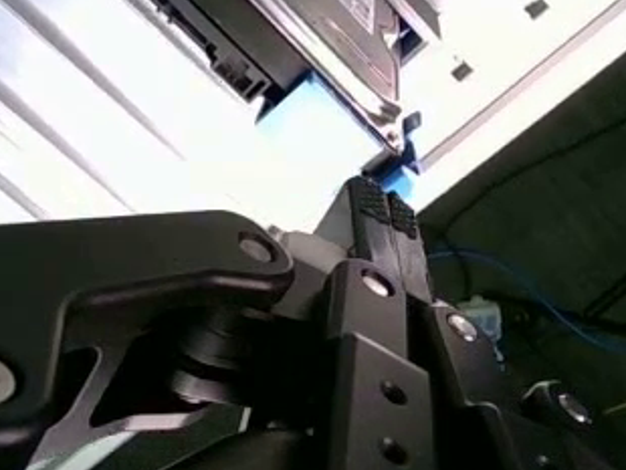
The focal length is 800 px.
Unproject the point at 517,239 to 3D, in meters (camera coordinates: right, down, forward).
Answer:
(0.336, 0.008, 1.310)

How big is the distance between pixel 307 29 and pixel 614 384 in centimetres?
137.8

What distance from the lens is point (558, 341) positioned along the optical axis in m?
1.386

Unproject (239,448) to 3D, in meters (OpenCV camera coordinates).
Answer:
(-0.008, 0.023, 0.084)

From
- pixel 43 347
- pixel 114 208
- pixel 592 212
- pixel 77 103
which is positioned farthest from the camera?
pixel 592 212

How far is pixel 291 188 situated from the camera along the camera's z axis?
1.270 ft

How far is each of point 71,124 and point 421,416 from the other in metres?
0.321

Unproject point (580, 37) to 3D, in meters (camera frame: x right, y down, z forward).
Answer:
(0.113, -0.083, 0.342)

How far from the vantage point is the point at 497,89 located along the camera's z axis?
35.8 centimetres

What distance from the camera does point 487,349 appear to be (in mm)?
120

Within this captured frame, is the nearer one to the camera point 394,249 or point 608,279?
point 394,249

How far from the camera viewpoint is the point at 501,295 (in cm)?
136.2

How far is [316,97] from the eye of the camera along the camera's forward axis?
0.645 ft

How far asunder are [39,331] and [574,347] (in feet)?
4.633

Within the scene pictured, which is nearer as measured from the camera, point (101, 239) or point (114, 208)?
point (101, 239)

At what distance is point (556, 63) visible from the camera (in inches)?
13.64

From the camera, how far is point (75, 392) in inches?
3.72

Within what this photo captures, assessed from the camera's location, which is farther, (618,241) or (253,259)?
(618,241)

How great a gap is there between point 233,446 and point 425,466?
0.021 m

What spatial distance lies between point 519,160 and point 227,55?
43.54 inches

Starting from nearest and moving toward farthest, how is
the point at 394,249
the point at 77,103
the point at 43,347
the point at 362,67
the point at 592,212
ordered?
the point at 43,347 < the point at 394,249 < the point at 362,67 < the point at 77,103 < the point at 592,212

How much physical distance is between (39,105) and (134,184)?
56 mm

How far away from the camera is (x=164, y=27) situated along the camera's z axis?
0.353 metres
